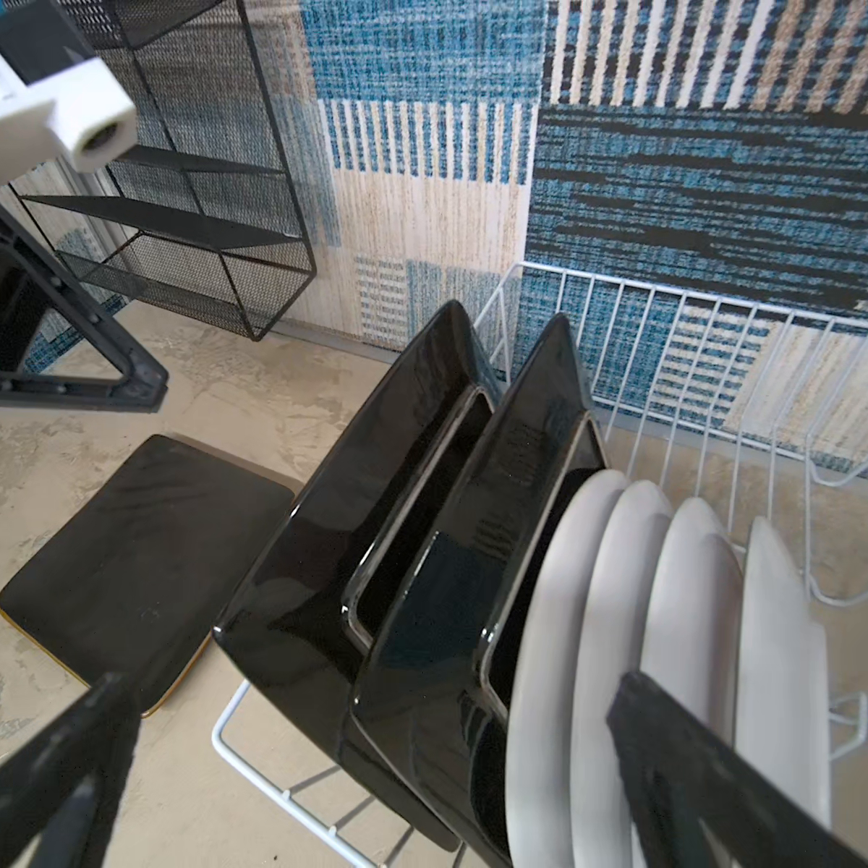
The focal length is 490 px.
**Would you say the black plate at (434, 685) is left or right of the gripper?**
Right.

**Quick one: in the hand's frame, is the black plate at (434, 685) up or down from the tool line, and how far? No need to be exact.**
Down by 3 inches.

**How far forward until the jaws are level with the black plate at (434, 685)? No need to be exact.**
2 inches.

